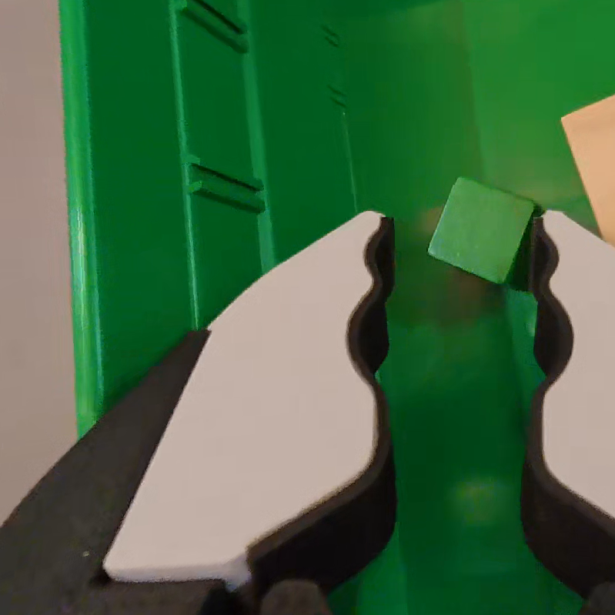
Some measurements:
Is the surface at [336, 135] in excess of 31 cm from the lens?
nope

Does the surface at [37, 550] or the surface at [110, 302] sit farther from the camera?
the surface at [110, 302]

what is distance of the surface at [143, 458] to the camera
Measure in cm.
8.3 cm

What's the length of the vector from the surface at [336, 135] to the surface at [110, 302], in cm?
10.9 cm

